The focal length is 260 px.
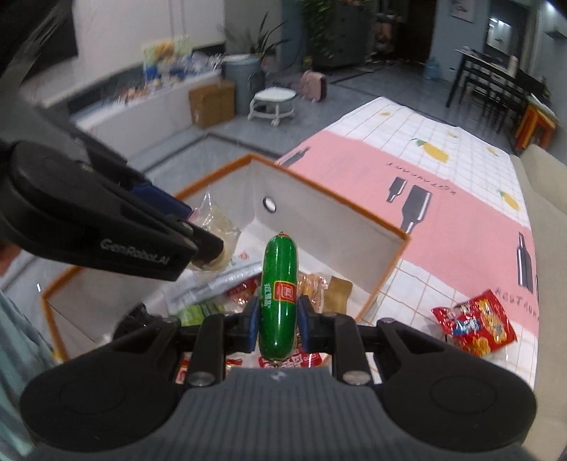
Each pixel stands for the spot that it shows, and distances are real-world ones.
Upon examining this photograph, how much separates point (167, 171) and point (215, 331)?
4.230 feet

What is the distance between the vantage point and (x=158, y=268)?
0.099 meters

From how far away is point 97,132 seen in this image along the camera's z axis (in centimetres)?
104.6

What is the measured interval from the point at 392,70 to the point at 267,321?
15.094 feet

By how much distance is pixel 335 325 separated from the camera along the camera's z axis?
88 mm

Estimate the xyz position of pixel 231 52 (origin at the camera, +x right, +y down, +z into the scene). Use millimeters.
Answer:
(-379, -1513, 1725)

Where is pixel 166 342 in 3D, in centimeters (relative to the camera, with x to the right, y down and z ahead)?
(-3.4, 3.1, 7.1)

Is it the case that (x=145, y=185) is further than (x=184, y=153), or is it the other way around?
(x=184, y=153)

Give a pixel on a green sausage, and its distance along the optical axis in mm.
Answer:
(278, 296), 134 mm

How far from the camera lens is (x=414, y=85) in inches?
111.52

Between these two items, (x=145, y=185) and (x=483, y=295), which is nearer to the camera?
(x=145, y=185)

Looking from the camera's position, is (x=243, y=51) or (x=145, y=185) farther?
(x=243, y=51)

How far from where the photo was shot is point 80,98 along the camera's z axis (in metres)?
1.045

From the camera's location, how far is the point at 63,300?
0.624ft

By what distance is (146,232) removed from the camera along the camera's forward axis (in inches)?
3.44

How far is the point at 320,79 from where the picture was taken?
171.4 centimetres

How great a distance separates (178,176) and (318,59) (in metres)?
2.366

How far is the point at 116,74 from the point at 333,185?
1.563m
